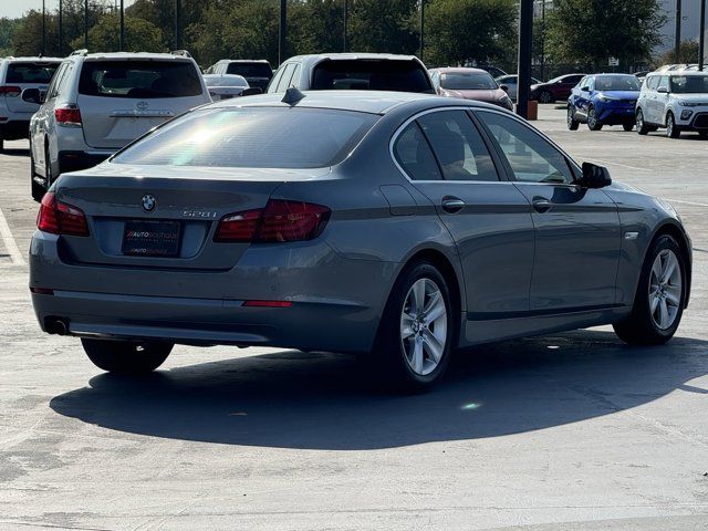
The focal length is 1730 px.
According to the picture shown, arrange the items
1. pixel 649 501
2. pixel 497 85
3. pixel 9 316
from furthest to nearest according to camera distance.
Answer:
pixel 497 85 → pixel 9 316 → pixel 649 501

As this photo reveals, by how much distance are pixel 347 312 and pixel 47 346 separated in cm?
274

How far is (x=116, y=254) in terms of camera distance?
817 centimetres

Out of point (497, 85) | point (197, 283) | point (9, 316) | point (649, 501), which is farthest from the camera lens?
point (497, 85)

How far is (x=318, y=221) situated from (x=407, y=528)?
7.87ft

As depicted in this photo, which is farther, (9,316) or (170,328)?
(9,316)

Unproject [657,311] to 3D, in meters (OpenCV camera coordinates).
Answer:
(1.85, 0.28, 10.54)

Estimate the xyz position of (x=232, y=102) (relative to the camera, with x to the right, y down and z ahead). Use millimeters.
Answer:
(-660, -889, 9406)

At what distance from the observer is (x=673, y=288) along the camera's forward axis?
10641 mm

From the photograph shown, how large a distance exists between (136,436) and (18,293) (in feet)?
17.6

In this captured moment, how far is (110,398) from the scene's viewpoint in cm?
841

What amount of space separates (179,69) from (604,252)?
11.0 meters

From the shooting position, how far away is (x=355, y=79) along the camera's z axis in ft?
72.1

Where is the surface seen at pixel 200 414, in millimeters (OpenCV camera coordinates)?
(-710, 690, 8000)

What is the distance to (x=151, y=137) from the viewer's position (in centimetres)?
910

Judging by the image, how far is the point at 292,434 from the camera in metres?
7.54

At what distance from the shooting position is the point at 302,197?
26.0 ft

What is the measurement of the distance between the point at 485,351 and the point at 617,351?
2.65ft

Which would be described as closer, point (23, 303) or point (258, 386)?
point (258, 386)

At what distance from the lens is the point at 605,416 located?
8.11 metres

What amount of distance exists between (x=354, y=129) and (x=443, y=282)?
2.89 feet

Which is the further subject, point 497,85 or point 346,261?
point 497,85

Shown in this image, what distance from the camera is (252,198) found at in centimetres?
789
